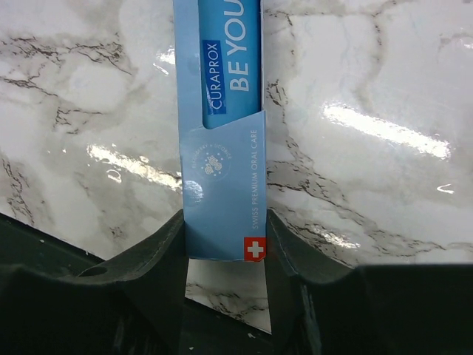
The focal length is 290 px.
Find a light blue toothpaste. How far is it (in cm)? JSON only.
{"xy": [230, 63], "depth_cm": 12.1}
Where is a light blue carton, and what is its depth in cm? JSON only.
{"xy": [222, 157], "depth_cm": 12.4}
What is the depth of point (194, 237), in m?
0.13
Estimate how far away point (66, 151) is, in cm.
16.5
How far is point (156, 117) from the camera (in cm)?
15.6
